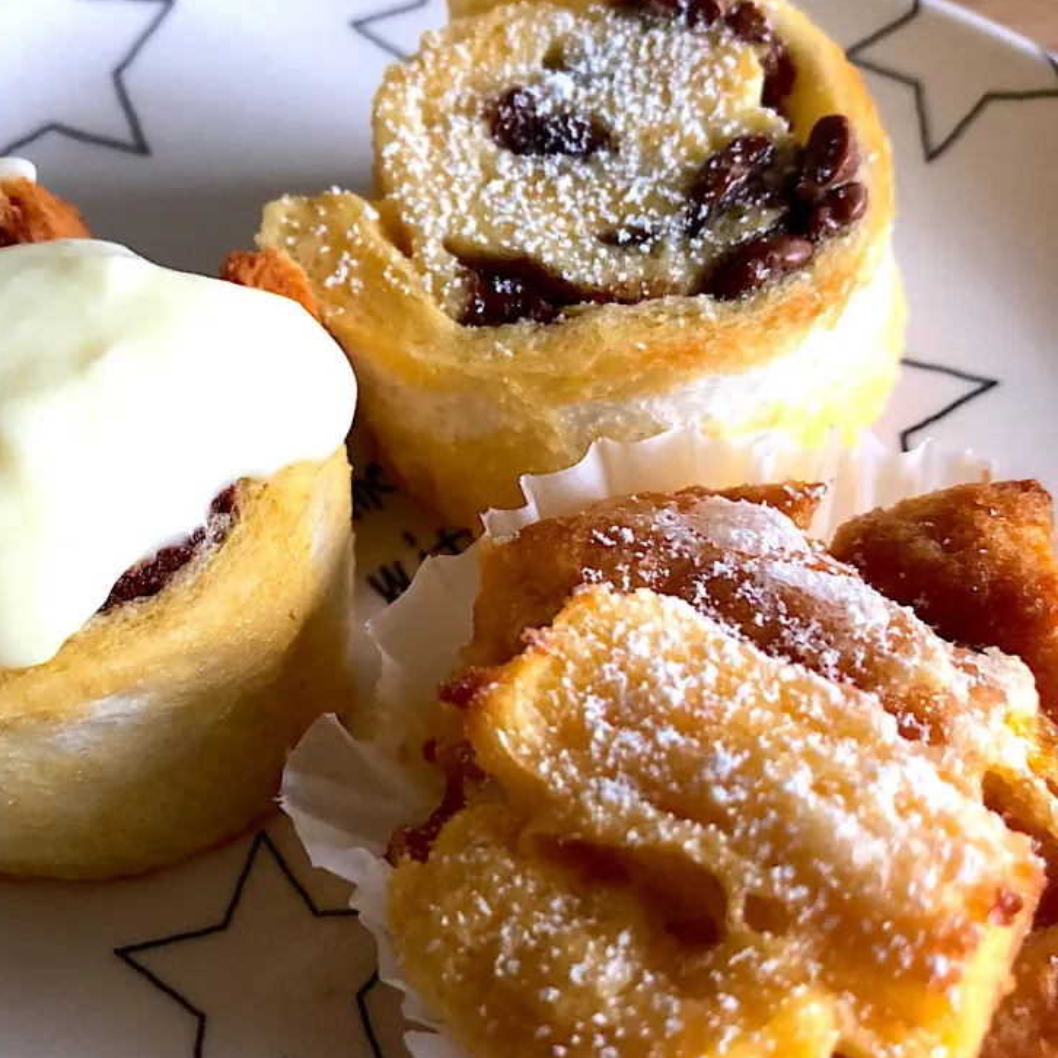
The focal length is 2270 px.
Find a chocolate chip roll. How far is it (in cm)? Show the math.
Position in the image: (608, 222)
Opposite edges: (324, 318), (879, 126)
Size in the image = √((879 − 324)² + (318 − 126)²) = 587 px
Actual size ≈ 6.2 cm
Distance from the camera = focal length × actual size / size in the image = 2270 × 6.2 / 587 = 24.0 cm
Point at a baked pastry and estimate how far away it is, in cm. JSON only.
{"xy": [37, 528], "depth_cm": 19.4}
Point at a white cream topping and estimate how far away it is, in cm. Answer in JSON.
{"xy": [19, 420], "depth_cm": 19.6}
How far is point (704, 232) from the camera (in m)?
0.239
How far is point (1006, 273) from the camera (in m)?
0.265
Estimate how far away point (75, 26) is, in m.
0.283
